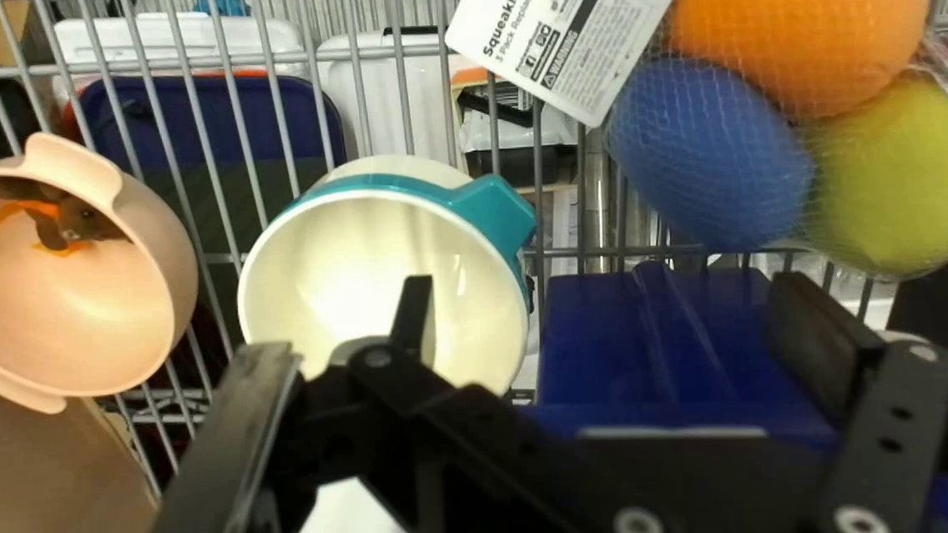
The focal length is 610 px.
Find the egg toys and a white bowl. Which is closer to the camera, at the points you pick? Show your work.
Egg toys: pixel (795, 83), depth ≈ 21.2 cm
White bowl: pixel (357, 270), depth ≈ 31.3 cm
Depths: 21.2 < 31.3
Closer to the camera: egg toys
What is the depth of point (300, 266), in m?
0.305
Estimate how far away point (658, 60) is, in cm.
22.8
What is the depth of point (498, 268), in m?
0.264
